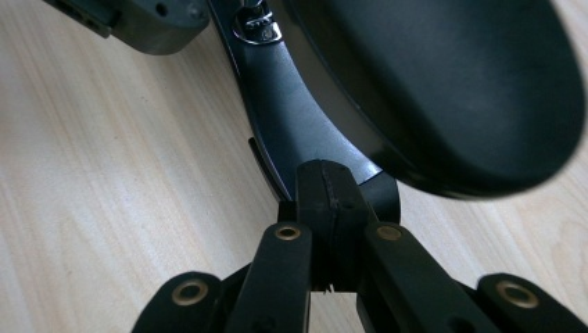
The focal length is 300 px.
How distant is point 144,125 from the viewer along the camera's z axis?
0.440 feet

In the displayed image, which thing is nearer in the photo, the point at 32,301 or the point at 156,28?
the point at 156,28

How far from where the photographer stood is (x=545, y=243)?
0.136 meters

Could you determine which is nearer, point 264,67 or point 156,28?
point 156,28

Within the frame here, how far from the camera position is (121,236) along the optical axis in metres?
0.122

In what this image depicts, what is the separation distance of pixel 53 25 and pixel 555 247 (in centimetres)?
25.6

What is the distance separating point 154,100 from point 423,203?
131 mm

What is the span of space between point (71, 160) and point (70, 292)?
0.053m

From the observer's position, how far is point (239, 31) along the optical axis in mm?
133

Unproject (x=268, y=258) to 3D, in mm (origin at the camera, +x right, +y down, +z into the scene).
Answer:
(-5, 19, 62)

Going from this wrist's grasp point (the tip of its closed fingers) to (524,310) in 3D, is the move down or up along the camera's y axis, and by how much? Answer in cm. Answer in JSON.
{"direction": "down", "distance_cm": 1.6}

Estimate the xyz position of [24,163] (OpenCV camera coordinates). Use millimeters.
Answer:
(-113, -2, 126)

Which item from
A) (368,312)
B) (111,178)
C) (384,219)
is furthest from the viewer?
(111,178)

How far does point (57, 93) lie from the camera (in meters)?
0.134

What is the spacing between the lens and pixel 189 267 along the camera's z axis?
12.1cm

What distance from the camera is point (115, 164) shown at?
0.129 metres

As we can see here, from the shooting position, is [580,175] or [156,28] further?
[580,175]

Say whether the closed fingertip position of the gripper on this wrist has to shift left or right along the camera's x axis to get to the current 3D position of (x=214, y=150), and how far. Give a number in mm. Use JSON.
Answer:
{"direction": "left", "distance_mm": 44}

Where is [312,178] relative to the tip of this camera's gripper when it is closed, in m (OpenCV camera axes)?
(-0.003, -0.005, -0.021)

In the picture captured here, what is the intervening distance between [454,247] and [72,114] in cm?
17.9

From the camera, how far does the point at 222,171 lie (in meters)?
0.132

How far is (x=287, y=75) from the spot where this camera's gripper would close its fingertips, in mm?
52

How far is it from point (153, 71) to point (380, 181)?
11.4 cm

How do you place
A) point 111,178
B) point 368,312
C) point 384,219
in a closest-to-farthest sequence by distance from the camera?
point 368,312, point 384,219, point 111,178

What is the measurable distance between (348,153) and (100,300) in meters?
0.112

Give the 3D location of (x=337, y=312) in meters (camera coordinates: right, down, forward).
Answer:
(0.018, 0.059, 0.122)

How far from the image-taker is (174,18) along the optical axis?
79 mm
